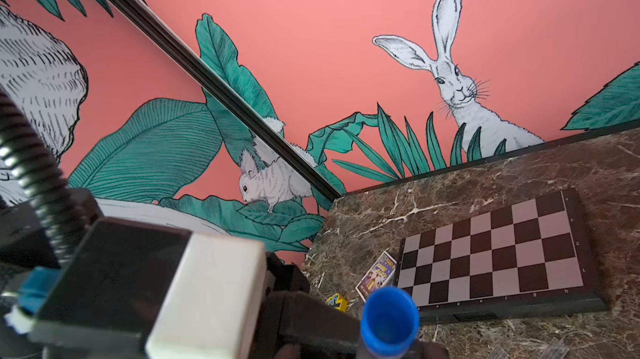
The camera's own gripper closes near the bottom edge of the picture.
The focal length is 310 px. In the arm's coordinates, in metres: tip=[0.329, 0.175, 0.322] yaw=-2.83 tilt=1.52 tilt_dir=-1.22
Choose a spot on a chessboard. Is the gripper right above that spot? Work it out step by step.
Chessboard: at (492, 256)
Going straight down, the gripper lands: below the image
Offset right in the image ~ 0.003 m
Offset up in the image ~ 0.260 m
Image right, in the arm's axes = (cos(yaw), sin(yaw)) = (cos(-2.83), sin(-2.83)) = (-0.952, -0.307)
Image up, in the arm's axes = (-sin(yaw), cos(yaw)) = (0.307, -0.952)
Move = offset right * image right + offset up * image up = 0.003 * (-0.952, -0.307) + 0.260 * (0.307, -0.952) = (0.077, -0.248) m
Goal = tip + move = (0.329, 0.175) + (0.077, -0.248) = (0.406, -0.073) m
Length of the move = sqrt(0.077**2 + (-0.248)**2) = 0.260 m
Lined up (within 0.02 m)? 0.260 >= 0.02, so no
